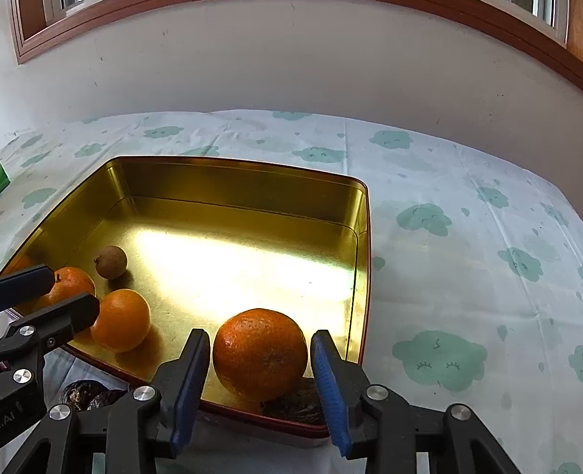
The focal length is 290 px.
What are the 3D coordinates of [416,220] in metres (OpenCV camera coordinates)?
(0.120, -0.018, 0.264)

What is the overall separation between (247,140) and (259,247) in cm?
20.0

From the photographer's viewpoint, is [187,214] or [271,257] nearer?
[271,257]

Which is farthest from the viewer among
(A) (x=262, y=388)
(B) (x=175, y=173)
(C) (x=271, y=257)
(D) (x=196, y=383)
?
(B) (x=175, y=173)

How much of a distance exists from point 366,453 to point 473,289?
0.195 metres

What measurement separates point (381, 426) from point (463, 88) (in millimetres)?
607

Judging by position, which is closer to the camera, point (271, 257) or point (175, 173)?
point (271, 257)

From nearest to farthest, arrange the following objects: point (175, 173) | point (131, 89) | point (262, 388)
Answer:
point (262, 388)
point (175, 173)
point (131, 89)

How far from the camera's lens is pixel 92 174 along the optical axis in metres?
0.217

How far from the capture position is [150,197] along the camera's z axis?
0.870 feet

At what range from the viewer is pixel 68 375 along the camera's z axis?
132 mm

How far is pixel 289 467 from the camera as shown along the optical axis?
4.47 inches

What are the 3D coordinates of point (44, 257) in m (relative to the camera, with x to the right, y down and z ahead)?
(-0.195, 0.012, 0.172)

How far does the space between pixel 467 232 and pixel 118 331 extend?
0.303 m

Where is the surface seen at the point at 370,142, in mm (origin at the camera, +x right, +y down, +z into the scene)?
(112, -132, 383)

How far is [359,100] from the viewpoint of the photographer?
518 mm

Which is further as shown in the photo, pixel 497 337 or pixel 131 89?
pixel 131 89

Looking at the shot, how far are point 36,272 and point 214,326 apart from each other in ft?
0.385

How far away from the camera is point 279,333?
0.370ft

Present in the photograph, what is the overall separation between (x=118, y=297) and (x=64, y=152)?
1.362 ft

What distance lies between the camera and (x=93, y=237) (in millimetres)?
225

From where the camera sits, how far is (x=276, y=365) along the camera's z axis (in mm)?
107

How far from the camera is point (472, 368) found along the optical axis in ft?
0.508
